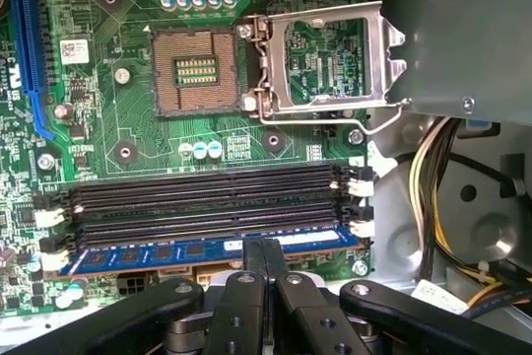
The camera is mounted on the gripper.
How wide should I open the fingers to get around the empty processor socket?
=> 4.0 cm
At what distance from the camera does the empty processor socket appear?
=> 19.3 cm
Compute the depth of the white slot latches in camera coordinates.
=> 19.1 cm
For this image, determine the depth of the ram.
=> 17.8 cm
